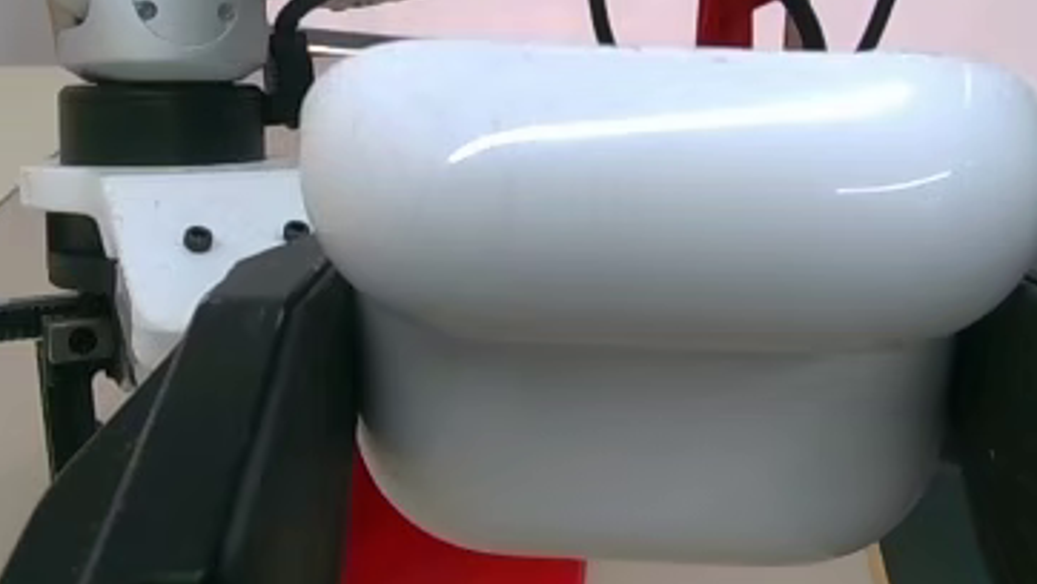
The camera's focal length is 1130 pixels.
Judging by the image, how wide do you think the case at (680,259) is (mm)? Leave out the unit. 45
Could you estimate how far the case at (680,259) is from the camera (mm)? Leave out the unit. 77
